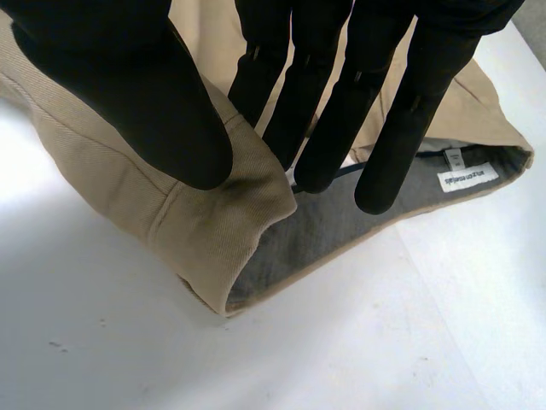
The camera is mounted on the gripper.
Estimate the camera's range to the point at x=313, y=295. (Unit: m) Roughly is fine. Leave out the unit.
0.19
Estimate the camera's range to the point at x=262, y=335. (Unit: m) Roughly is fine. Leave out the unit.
0.17
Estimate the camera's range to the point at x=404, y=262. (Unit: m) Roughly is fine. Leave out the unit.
0.23
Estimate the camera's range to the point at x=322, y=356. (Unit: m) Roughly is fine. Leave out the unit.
0.18
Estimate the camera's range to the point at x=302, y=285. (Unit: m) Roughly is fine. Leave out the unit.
0.19
